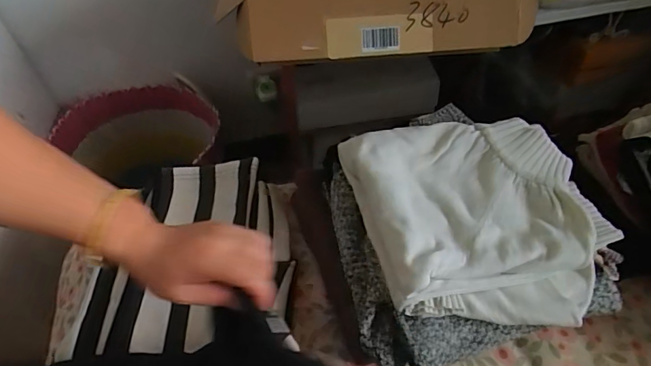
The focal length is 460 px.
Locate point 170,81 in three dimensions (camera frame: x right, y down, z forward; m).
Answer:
(-0.367, -0.239, 1.083)

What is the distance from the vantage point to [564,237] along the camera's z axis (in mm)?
460

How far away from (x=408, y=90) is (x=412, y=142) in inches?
20.19

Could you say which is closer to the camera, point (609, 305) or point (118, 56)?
point (609, 305)

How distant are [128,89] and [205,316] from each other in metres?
0.779

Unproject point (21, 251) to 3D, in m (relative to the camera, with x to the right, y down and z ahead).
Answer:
(-0.594, 0.133, 0.893)

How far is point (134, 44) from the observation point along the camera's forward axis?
1013 mm

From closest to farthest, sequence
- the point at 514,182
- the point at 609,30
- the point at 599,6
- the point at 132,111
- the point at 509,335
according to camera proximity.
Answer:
1. the point at 509,335
2. the point at 514,182
3. the point at 599,6
4. the point at 609,30
5. the point at 132,111

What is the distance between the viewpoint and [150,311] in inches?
20.56

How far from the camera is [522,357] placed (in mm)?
522

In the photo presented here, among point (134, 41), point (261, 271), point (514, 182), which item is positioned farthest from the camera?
point (134, 41)

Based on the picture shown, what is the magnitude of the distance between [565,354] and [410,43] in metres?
0.409

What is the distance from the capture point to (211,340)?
499 mm

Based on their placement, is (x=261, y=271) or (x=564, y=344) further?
(x=564, y=344)

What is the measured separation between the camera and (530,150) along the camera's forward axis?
51.6cm

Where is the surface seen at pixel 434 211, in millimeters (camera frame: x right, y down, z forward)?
(120, 32, 504)

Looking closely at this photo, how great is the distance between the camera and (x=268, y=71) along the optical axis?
108.8cm

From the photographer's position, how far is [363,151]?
20.30 inches

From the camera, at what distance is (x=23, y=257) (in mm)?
898

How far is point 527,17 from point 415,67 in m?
0.400

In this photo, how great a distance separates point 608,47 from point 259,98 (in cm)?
74.9

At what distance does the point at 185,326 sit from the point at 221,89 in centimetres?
74.3

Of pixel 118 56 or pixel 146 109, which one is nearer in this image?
pixel 118 56
